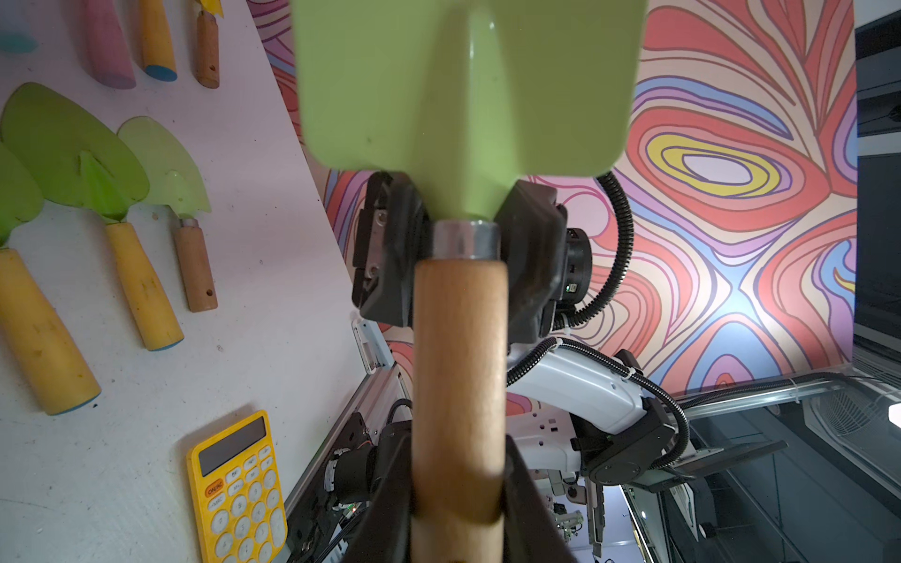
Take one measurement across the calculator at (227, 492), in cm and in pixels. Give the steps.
Real span ~ 8.5 cm
Edge pixels: (192, 498), (279, 484)
Span in pixels = sqrt((279 - 192)**2 + (498 - 484)**2) = 88 px
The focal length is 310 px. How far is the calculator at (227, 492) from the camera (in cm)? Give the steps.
Depth = focal length * real span / span in pixels = 310 * 8.5 / 88 = 29.9 cm
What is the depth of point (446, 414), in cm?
6.9
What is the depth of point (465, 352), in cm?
6.8
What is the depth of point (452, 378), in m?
0.068
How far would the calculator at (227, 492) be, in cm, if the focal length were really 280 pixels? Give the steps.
Depth = focal length * real span / span in pixels = 280 * 8.5 / 88 = 27.0 cm
